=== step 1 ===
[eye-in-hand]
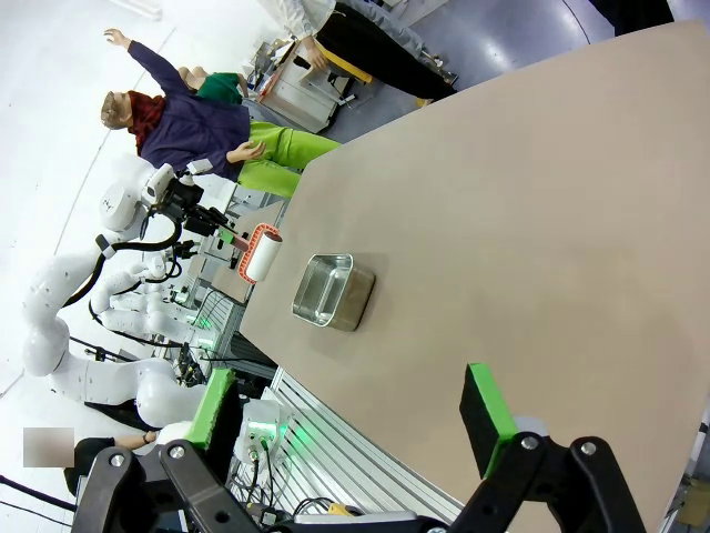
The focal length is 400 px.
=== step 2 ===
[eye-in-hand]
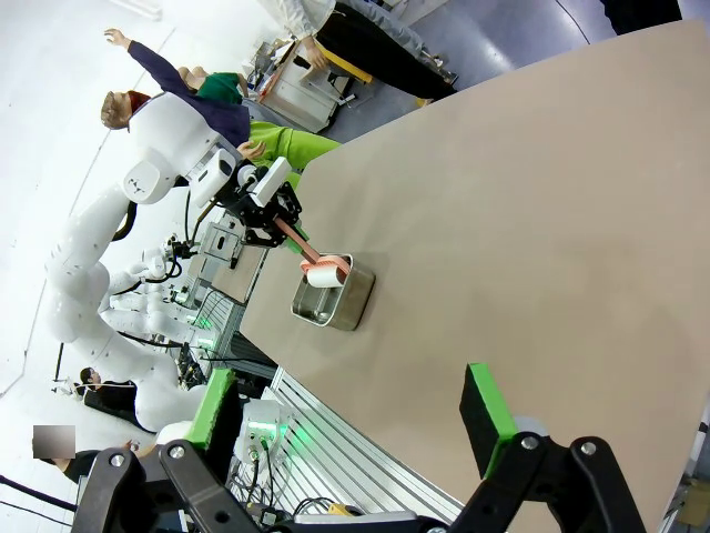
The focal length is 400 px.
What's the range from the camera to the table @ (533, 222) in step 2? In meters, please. 0.439 m
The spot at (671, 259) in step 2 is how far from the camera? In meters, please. 0.280 m
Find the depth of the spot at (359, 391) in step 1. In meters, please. 0.586 m
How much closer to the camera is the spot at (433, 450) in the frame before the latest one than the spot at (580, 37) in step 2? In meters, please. 1.243 m
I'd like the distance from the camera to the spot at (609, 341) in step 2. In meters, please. 0.309 m
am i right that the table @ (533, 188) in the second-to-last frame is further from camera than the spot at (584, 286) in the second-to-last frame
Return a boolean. true
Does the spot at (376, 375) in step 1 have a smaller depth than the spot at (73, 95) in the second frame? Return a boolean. true
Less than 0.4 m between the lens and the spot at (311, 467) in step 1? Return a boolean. false
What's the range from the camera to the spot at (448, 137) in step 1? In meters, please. 0.654 m
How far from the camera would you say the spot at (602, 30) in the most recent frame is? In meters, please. 1.552 m
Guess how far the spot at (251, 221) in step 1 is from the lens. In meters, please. 2.586 m
